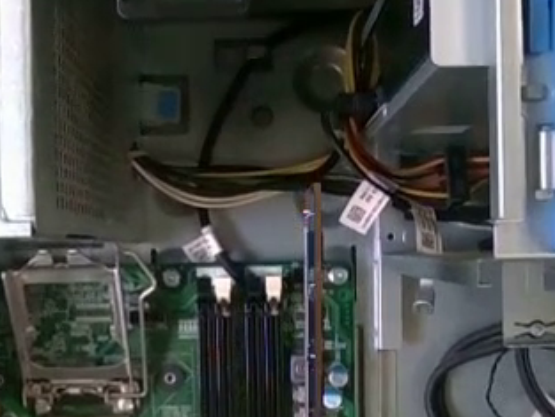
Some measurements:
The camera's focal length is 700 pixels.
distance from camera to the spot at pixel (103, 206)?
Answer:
around 0.236 m
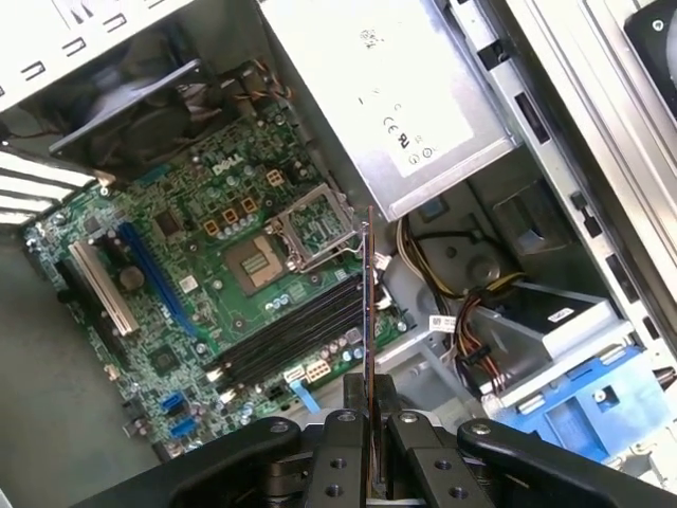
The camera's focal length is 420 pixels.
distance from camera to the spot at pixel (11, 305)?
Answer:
around 0.308 m
